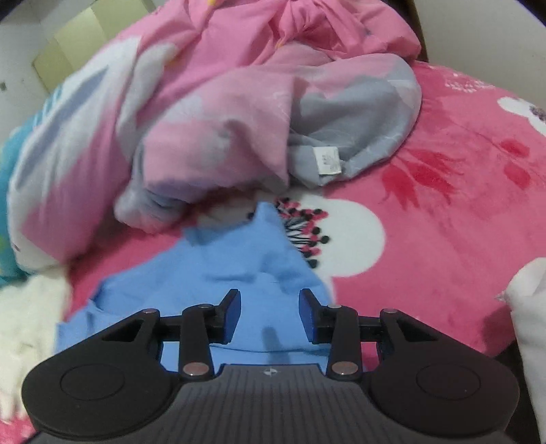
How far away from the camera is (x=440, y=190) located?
0.233 metres

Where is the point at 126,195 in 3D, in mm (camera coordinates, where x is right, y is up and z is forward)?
(-232, 58, 354)

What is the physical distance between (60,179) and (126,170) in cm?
12.0

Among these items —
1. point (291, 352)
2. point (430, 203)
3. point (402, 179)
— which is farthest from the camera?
point (402, 179)

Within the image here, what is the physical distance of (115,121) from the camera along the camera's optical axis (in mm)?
309

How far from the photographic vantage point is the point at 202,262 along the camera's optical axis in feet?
0.948

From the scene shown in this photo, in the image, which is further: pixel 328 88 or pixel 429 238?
pixel 328 88

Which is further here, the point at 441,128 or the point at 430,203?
the point at 441,128

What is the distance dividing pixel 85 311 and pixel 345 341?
1.358ft

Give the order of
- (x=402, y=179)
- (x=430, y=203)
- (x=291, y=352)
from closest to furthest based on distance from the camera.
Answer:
(x=291, y=352) → (x=430, y=203) → (x=402, y=179)

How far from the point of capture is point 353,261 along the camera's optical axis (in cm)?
22.3

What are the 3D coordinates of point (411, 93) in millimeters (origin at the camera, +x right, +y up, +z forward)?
(221, 219, 315)

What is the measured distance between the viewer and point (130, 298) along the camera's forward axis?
0.997ft

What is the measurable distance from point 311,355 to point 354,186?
0.645 ft

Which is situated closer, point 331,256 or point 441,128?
point 331,256

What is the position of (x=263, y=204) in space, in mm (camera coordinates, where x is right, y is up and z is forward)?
(-9, 29, 263)

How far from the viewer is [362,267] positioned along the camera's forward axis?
0.706ft

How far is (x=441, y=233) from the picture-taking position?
201 millimetres

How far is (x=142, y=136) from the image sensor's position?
13.83 inches

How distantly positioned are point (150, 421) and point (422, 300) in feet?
0.647

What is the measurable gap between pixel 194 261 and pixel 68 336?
28.1 cm

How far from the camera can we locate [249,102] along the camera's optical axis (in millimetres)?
244

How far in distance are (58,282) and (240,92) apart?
0.507 metres
